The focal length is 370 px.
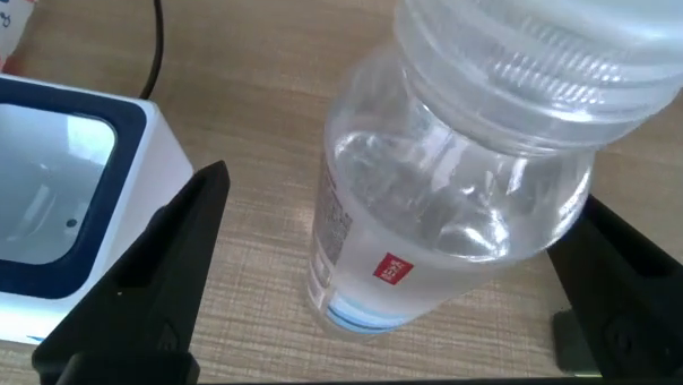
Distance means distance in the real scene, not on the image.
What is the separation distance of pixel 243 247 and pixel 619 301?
0.620 ft

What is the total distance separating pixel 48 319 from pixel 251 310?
0.326 ft

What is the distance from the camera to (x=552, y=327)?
225mm

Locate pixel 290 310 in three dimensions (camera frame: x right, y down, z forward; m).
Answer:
(-0.030, 0.068, 0.213)

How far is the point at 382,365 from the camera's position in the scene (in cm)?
20.5

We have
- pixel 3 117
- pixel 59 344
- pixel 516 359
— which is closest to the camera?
pixel 59 344

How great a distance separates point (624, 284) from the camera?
7.6cm

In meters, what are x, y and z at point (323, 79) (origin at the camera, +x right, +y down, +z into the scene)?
(-0.014, -0.089, 0.288)

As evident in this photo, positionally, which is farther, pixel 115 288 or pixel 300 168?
pixel 300 168

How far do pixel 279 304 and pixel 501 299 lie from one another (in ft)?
0.448

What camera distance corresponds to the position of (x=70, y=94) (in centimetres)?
15.5

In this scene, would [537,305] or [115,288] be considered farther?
[537,305]

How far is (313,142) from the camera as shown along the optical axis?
0.263 m

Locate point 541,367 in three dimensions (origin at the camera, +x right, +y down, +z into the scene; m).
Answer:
(0.117, 0.102, 0.213)

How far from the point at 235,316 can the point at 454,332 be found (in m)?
0.127

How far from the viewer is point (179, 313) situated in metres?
0.083

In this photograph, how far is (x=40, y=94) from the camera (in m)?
0.153

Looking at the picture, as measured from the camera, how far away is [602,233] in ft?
0.280

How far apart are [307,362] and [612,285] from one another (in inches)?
6.41

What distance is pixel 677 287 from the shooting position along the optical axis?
73mm

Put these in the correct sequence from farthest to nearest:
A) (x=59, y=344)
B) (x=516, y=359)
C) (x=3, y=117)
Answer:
(x=516, y=359) → (x=3, y=117) → (x=59, y=344)

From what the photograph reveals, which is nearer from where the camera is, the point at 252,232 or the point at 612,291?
the point at 612,291
